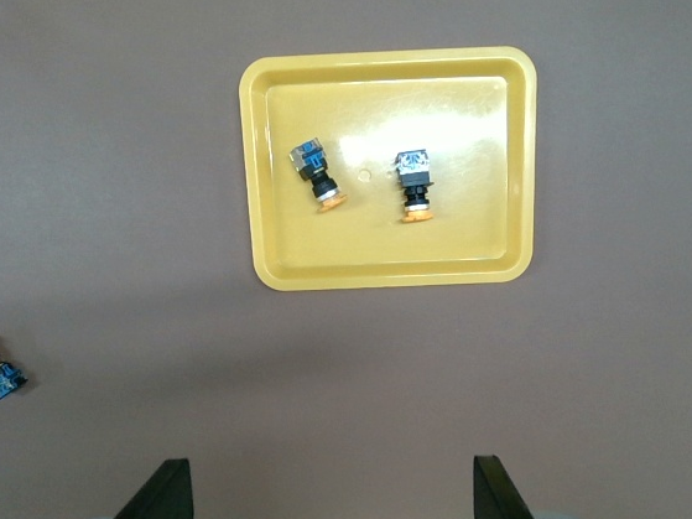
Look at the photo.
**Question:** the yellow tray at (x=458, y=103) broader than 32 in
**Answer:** No.

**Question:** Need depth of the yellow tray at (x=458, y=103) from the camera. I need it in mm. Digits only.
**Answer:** 556

